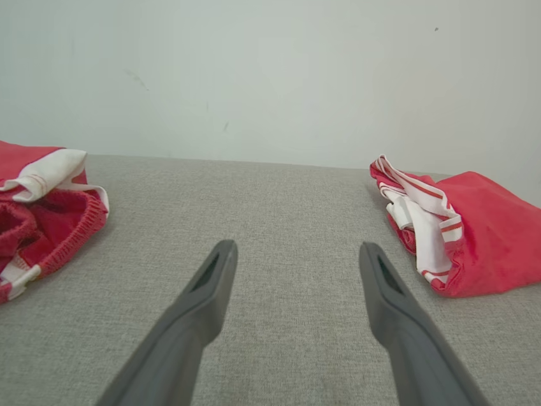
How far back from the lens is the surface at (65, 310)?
~21.4 cm.
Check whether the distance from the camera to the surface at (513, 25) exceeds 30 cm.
Yes.
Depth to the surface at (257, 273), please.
~23.9 cm.
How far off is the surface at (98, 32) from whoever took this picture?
~55.9 cm.
